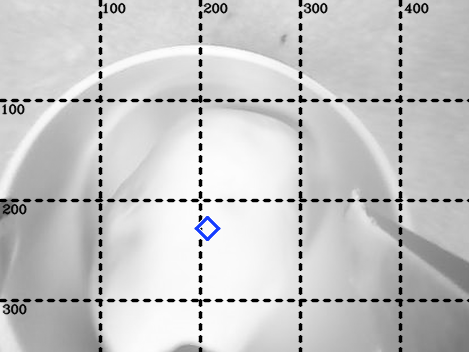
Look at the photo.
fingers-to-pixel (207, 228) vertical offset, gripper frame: 0.01 meters down
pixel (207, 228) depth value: 0.15 meters
